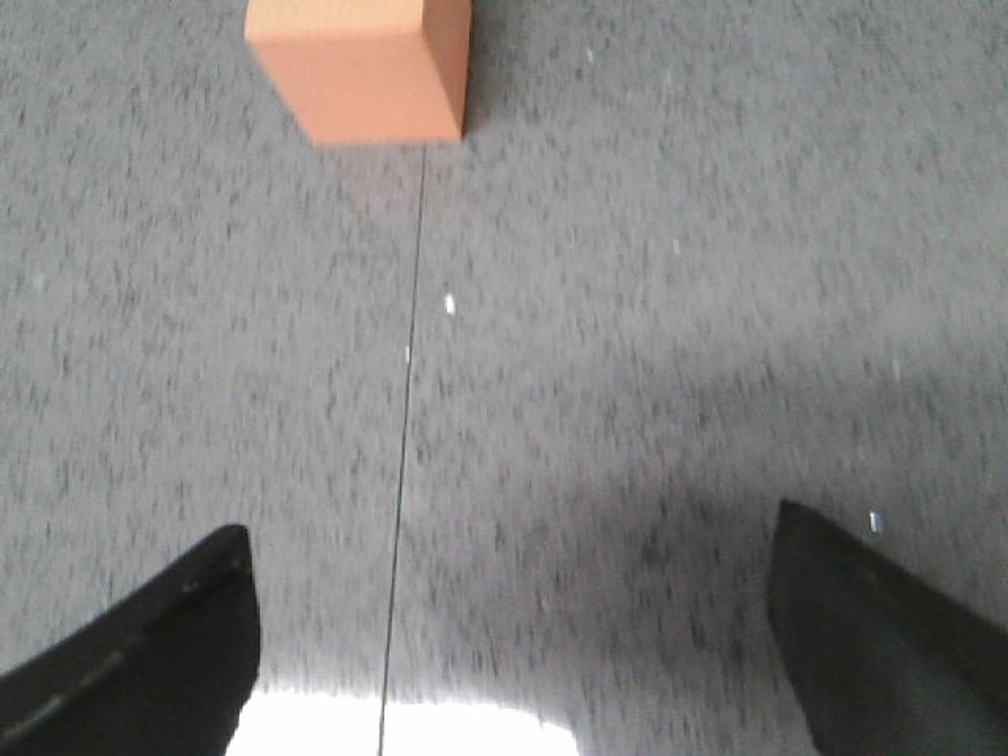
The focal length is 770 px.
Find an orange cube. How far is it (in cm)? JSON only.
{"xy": [366, 70], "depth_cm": 26.5}
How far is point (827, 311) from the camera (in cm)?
26.6
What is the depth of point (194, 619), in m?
0.093
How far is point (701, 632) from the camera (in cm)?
24.2
